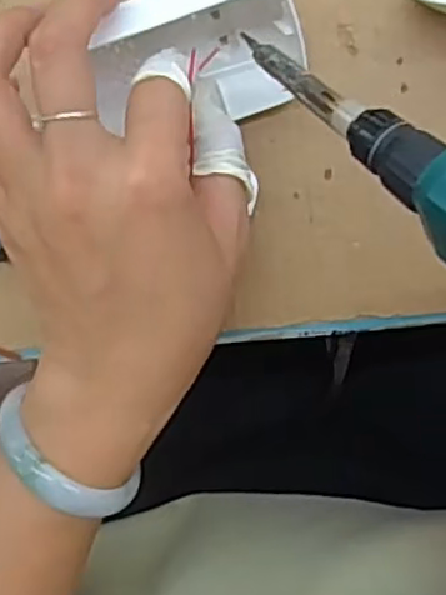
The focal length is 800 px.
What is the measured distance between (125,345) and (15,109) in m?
0.085

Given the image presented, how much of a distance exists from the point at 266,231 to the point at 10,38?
0.132 m

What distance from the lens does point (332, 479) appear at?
1.965 feet

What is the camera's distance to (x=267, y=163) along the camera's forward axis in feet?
1.107

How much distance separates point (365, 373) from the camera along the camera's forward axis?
588mm

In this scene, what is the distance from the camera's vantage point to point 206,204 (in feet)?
0.966

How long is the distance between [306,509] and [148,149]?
0.688 ft

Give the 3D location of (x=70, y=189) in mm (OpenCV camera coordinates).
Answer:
(-48, -34, 252)

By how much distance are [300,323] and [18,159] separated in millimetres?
141

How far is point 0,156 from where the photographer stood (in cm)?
25.9

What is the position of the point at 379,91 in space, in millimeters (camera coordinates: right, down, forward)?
(66, -87, 330)

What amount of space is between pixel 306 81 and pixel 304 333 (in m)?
0.111

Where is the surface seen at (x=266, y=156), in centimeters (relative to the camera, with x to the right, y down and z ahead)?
(1.9, -6.0, 33.7)

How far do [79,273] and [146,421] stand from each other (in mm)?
65

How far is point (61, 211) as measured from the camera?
0.256 metres

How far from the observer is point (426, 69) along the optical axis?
1.073 feet

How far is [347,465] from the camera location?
597mm

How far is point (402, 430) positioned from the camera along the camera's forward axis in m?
0.583
